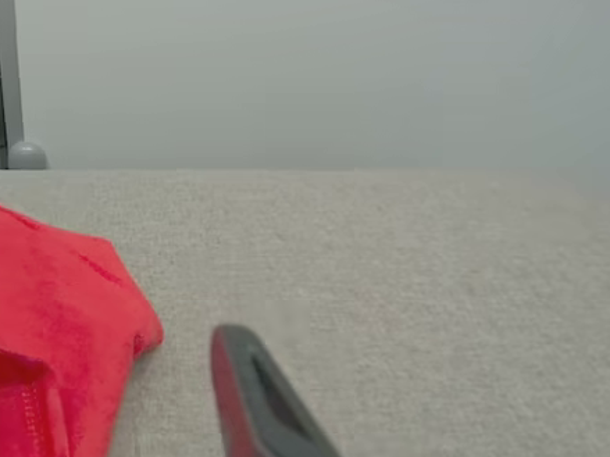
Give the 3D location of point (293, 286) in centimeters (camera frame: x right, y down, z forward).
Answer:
(-0.5, 2.6, 32.0)

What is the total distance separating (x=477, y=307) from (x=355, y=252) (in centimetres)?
6.0

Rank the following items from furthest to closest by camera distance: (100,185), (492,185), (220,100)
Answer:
(220,100) → (492,185) → (100,185)

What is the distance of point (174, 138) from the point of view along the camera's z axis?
0.69 m

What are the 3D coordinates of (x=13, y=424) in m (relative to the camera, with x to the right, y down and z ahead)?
(-0.089, 0.061, 0.197)

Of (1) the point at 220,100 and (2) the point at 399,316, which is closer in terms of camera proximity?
(2) the point at 399,316

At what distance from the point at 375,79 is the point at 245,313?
0.45 metres

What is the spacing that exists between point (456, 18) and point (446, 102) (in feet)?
0.25

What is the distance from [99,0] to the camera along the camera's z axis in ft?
2.00

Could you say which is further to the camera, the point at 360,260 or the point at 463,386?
the point at 360,260

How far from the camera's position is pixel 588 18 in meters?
0.70

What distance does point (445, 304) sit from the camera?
330 millimetres

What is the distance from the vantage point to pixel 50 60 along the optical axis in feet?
2.06

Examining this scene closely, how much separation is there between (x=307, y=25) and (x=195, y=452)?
0.51 m

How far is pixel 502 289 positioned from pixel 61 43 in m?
0.46

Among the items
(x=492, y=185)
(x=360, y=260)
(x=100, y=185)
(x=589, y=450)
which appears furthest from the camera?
(x=492, y=185)

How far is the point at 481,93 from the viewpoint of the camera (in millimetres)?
728

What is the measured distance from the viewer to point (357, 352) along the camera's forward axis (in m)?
0.29

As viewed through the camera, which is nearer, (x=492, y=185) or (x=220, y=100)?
(x=492, y=185)

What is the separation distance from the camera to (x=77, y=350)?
21.7 centimetres

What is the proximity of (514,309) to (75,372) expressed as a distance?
0.668 feet

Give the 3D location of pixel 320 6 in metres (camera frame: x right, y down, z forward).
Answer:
(0.009, -0.195, 0.654)

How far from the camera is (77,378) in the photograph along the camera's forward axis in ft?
0.69
